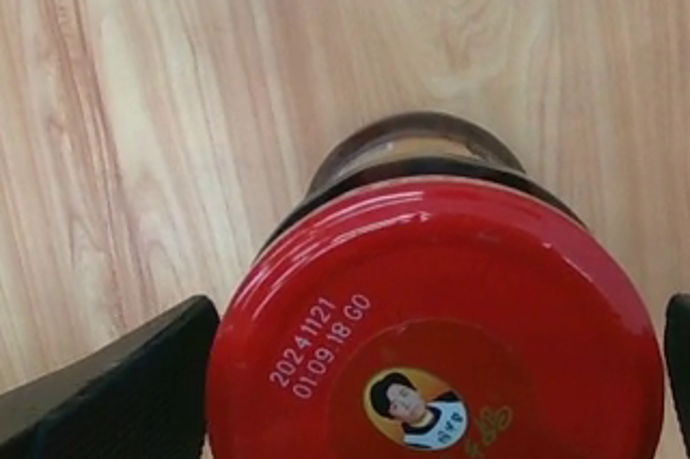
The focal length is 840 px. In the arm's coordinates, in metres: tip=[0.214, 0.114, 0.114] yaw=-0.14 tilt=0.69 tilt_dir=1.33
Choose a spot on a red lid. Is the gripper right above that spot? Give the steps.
Red lid: pixel (436, 386)
Spot straight below the gripper: (441, 323)
Error right in the image ≈ -0.003 m
Error up in the image ≈ 0.002 m
Image right, in the arm's axes = (cos(yaw), sin(yaw)) = (cos(-0.14), sin(-0.14)) = (0.990, -0.140)
Image up, in the arm's axes = (-sin(yaw), cos(yaw)) = (0.140, 0.990)
Move = error right × image right + error up × image up = -0.003 × (0.990, -0.140) + 0.002 × (0.140, 0.990) = (-0.003, 0.002) m
Target = tip + move = (0.214, 0.114) + (-0.003, 0.002) = (0.211, 0.116) m
Distance to move = √((-0.003)² + 0.002²) = 0.004 m
Lined up (within 0.02 m)? 0.004 < 0.02, so yes
